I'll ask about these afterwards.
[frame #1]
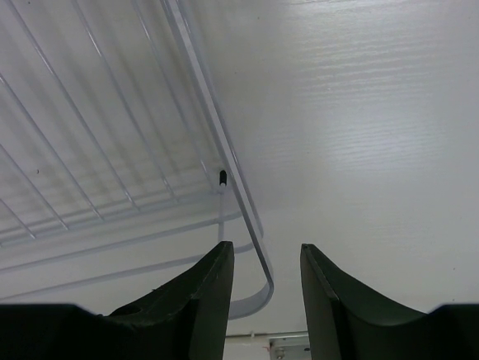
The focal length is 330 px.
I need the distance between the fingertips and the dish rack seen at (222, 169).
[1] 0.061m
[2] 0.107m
2

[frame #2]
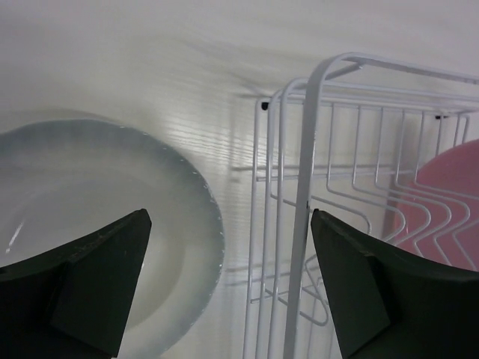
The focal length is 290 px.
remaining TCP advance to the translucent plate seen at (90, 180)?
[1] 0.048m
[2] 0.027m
1

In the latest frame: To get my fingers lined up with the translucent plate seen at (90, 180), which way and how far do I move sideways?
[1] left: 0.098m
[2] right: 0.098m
1

